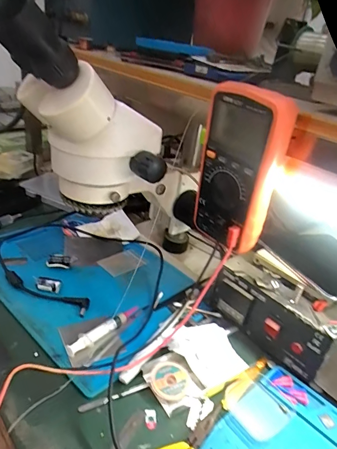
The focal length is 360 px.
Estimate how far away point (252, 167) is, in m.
0.375
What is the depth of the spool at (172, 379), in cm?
40.2
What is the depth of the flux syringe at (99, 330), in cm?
45.6
